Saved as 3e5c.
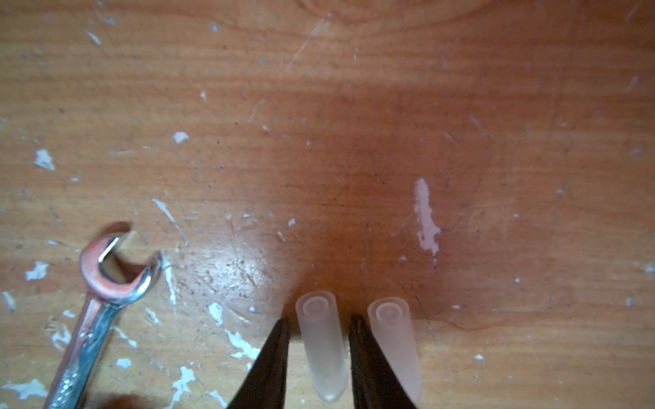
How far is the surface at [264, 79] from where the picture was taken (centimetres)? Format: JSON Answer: {"result_cm": 7.4}
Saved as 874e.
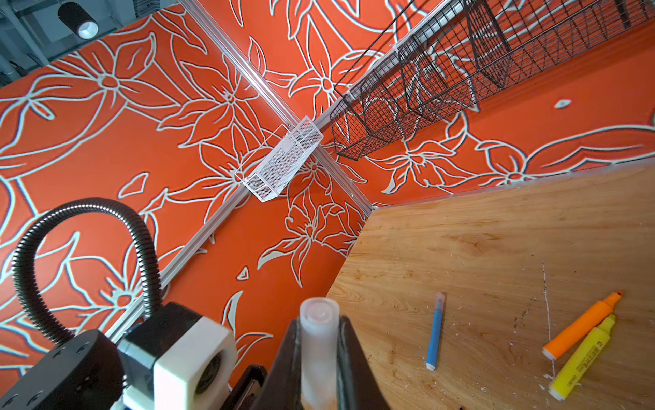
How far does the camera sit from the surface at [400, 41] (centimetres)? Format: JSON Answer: {"result_cm": 45.4}
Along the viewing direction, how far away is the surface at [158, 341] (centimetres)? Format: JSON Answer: {"result_cm": 11.2}
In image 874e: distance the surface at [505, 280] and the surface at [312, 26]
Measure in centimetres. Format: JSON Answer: {"result_cm": 65.7}
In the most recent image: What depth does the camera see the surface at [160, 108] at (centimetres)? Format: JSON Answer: {"result_cm": 65.2}
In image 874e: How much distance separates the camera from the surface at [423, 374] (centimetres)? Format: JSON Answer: {"result_cm": 40.7}
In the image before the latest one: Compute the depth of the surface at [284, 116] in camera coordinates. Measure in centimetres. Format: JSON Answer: {"result_cm": 7.7}
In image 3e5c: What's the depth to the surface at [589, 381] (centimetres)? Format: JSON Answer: {"result_cm": 10.2}
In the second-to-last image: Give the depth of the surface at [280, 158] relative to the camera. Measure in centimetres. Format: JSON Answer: {"result_cm": 8.0}
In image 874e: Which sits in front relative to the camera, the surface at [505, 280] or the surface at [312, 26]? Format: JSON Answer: {"result": "surface at [505, 280]"}
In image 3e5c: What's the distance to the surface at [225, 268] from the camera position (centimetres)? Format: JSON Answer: {"result_cm": 9.1}
